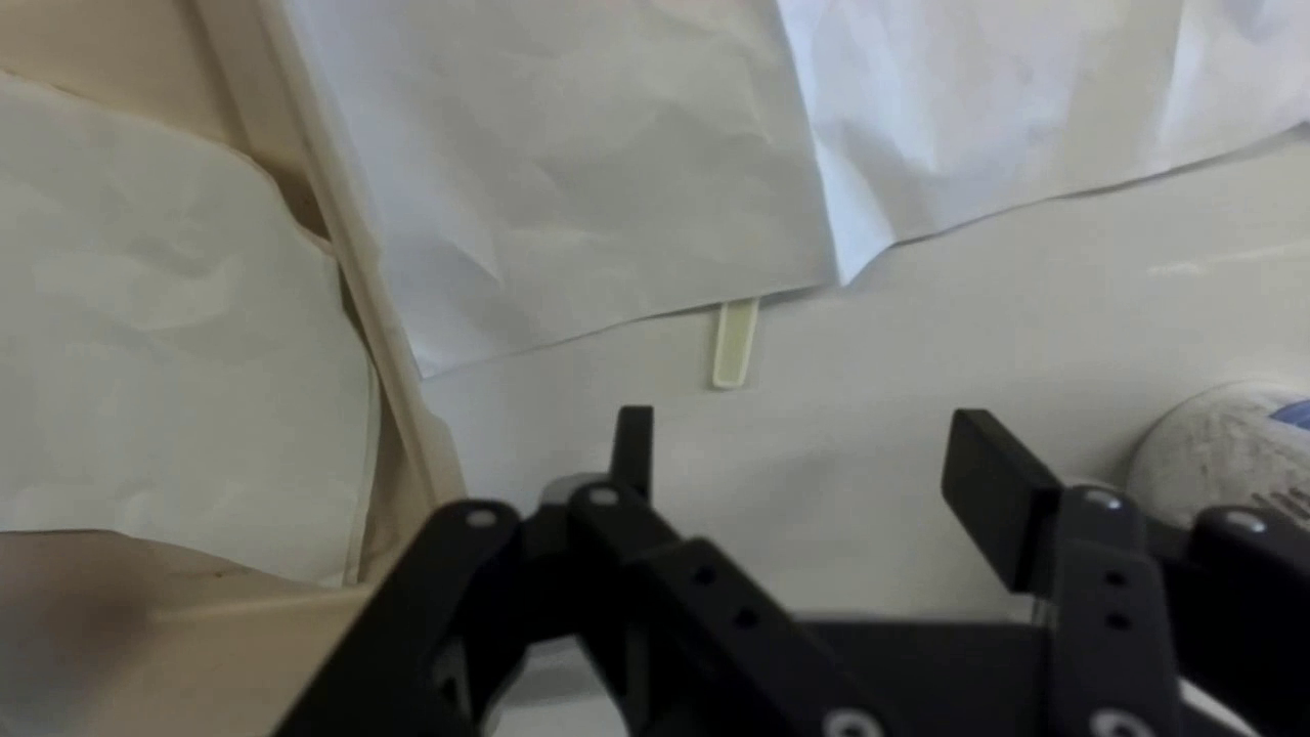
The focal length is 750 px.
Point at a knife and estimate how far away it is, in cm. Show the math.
Location: (736, 349)
Edge pixels: (726, 389), (739, 300)
Span in pixels = √((739 − 726)² + (389 − 300)²) = 90 px
True span ≈ 2.6 cm
Depth = focal length × true span ÷ span in pixels = 750 × 2.6 ÷ 90 = 21.7 cm
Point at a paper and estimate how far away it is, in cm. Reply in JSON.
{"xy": [614, 174], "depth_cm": 18.3}
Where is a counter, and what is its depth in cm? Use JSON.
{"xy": [855, 373], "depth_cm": 21.1}
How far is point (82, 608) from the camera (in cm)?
22.7
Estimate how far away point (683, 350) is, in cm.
20.9
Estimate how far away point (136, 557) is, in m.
0.231
